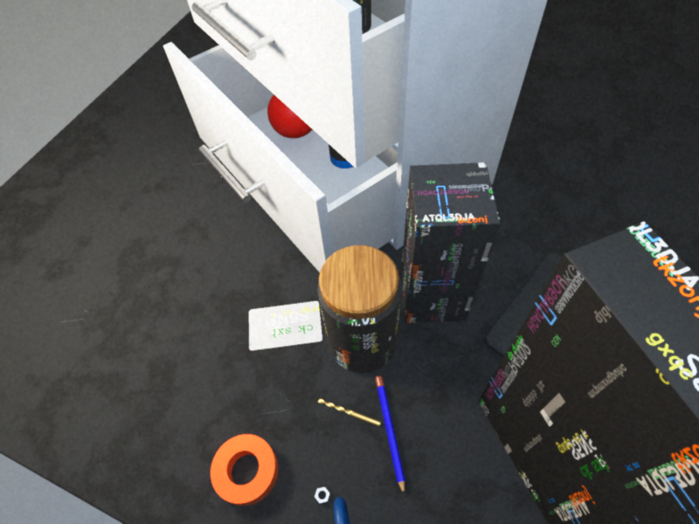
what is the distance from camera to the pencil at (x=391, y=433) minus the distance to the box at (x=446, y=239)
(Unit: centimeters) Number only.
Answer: 6.6
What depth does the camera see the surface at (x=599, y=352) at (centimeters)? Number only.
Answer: 28.0
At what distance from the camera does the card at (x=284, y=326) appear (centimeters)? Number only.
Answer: 57.6
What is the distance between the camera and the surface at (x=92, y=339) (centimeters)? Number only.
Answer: 58.0
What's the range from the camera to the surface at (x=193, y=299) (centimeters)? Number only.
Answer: 60.4
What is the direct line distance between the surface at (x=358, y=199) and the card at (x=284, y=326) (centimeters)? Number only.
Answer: 18.0
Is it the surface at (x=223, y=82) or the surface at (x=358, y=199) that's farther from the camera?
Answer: surface at (x=223, y=82)
